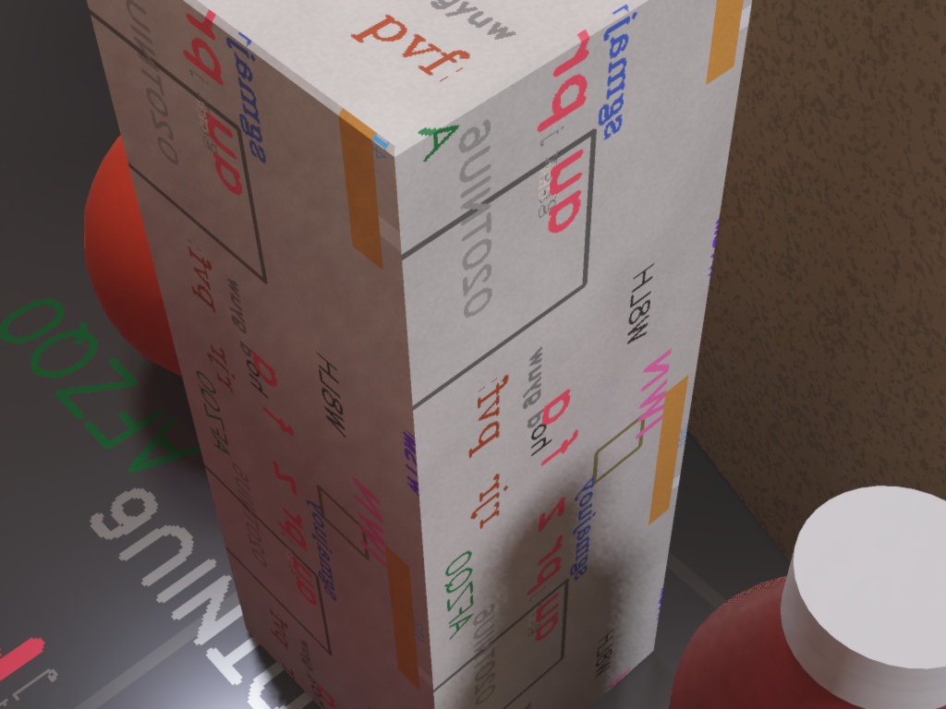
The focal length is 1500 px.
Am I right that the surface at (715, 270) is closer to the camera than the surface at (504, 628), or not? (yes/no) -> No
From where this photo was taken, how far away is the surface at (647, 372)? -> 27.2cm
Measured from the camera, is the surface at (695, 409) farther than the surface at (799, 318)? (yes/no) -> Yes
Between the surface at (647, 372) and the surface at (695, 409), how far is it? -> 13.4cm
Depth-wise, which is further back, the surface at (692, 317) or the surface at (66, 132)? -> The surface at (66, 132)
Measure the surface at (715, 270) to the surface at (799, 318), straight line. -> 3.4cm
